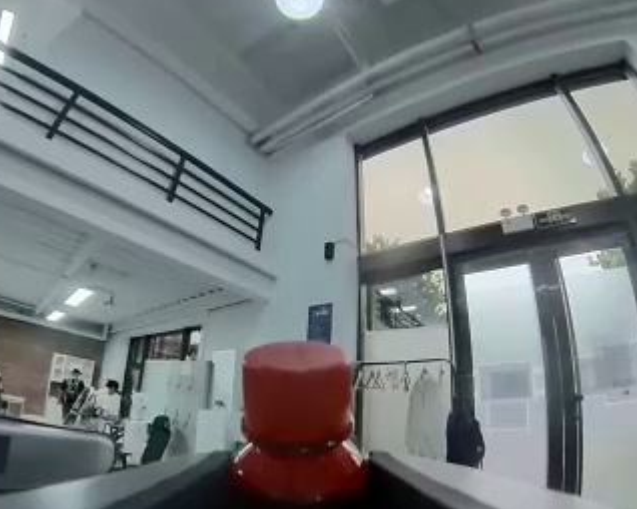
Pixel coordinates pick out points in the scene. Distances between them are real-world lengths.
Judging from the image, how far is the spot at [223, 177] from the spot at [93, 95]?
5.7 feet

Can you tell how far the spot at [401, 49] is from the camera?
Approximately 12.7 feet.

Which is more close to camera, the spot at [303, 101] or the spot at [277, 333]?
The spot at [277, 333] is nearer.

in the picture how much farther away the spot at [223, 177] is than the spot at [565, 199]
About 4.2 feet further away.

